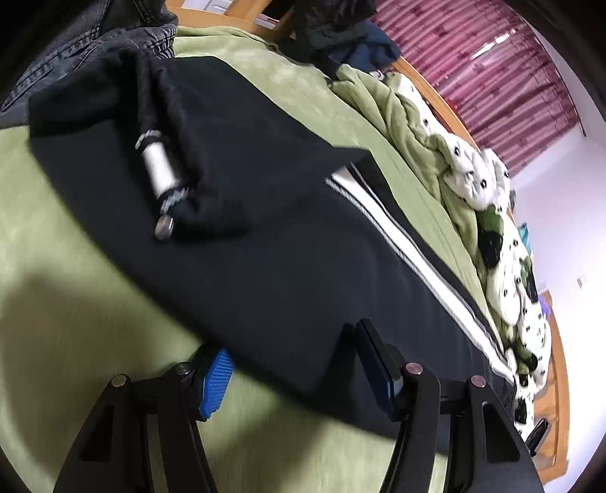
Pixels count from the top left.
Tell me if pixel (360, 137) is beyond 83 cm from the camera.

No

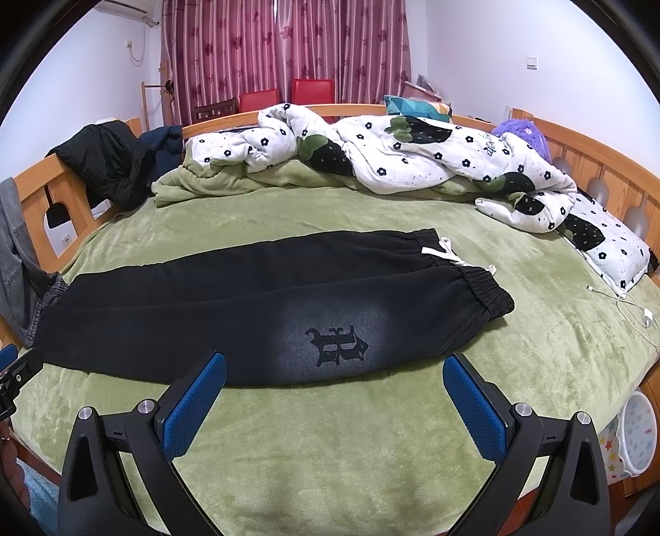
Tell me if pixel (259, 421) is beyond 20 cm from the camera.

Yes

